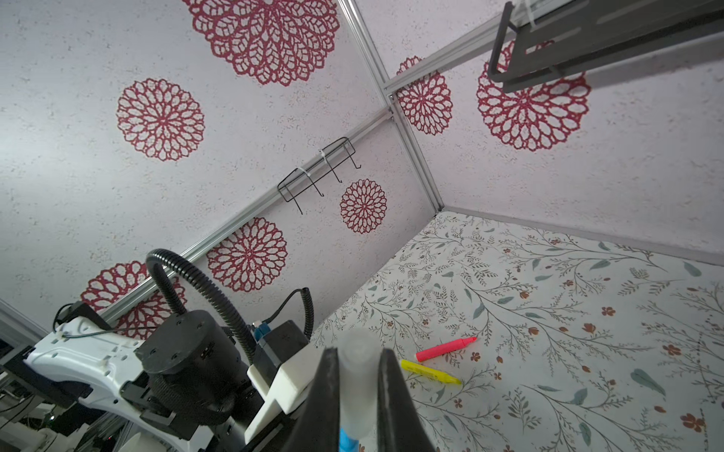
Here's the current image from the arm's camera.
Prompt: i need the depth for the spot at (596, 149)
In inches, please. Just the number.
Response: 17.7

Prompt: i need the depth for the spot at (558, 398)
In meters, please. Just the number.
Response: 0.348

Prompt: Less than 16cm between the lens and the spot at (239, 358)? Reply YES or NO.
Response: NO.

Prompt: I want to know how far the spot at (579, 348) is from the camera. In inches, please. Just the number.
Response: 14.9

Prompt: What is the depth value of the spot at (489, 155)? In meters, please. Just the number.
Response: 0.642

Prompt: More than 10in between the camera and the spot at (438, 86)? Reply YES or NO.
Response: YES.

